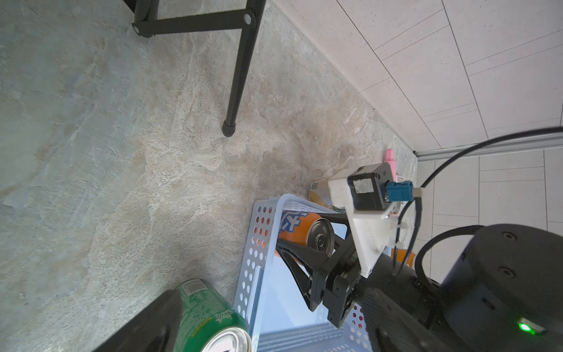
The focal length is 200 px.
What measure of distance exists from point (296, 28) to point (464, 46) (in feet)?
1.070

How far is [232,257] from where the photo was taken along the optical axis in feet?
0.954

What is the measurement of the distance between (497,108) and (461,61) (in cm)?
21.6

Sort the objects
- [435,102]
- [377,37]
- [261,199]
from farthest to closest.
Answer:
[435,102] > [377,37] > [261,199]

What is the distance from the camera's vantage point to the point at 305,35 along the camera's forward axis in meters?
0.401

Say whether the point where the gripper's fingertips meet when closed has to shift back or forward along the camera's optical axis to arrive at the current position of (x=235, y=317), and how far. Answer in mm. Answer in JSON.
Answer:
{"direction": "forward", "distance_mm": 88}

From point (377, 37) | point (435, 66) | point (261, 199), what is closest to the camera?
point (261, 199)

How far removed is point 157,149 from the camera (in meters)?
0.236

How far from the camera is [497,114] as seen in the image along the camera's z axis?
1.738 feet

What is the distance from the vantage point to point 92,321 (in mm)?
198

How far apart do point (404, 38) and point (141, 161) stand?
0.503 meters

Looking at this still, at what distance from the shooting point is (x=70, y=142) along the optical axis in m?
0.192

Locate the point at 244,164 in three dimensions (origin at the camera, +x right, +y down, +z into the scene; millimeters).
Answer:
(-46, -29, 308)

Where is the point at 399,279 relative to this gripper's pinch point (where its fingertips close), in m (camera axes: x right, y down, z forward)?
(0.123, 0.036, 0.096)

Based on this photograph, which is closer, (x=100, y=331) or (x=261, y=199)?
(x=100, y=331)

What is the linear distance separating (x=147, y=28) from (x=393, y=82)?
1.734ft

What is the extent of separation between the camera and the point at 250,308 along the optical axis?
240 millimetres

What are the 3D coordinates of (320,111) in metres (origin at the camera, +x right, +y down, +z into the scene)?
(0.101, -0.149, 0.424)

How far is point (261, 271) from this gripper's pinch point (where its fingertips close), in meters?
0.151

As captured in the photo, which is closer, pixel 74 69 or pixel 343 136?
pixel 74 69

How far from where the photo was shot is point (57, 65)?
0.189m

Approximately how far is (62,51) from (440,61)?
0.618 m

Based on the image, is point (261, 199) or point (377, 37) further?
point (377, 37)

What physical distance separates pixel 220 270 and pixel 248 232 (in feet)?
0.205

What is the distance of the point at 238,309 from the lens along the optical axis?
0.269 metres

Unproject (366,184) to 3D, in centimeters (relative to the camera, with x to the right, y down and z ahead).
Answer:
(7.9, 0.0, 16.8)

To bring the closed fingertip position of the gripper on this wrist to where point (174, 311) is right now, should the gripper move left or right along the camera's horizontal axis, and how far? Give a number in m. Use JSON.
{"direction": "left", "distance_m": 0.044}
